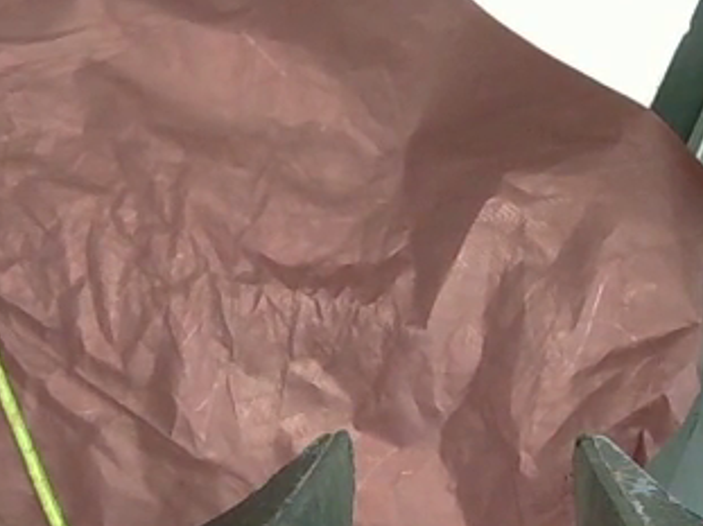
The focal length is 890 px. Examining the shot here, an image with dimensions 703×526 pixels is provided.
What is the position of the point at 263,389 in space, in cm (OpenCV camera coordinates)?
(-4.0, 5.8, 41.0)

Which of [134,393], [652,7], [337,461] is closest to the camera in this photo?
[337,461]

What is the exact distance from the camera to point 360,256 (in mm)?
429

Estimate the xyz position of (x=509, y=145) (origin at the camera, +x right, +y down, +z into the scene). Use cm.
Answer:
(7.9, -5.8, 44.2)

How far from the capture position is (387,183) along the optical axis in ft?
1.441

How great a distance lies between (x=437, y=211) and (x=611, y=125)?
0.321 ft

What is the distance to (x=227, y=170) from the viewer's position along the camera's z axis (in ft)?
1.394

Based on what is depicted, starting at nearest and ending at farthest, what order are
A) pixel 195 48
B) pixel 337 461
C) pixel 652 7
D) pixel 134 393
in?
1. pixel 337 461
2. pixel 134 393
3. pixel 195 48
4. pixel 652 7

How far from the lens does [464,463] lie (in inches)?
16.41

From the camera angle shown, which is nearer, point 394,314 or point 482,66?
point 394,314

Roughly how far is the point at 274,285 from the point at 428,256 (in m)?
0.074

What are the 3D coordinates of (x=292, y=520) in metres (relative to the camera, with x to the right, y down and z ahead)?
(-0.007, 0.030, 0.103)

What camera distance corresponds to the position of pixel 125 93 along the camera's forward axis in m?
0.421

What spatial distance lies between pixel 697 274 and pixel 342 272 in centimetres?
17.8

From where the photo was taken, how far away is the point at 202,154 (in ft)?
1.390

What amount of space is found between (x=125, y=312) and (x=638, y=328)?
23.9cm

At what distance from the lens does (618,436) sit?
1.354ft

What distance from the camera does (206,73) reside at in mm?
430

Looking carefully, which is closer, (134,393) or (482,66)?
(134,393)

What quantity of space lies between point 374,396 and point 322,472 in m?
0.298

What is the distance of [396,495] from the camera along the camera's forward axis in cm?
41.2

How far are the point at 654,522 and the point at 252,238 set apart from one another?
0.337 meters

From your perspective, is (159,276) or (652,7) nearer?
(159,276)
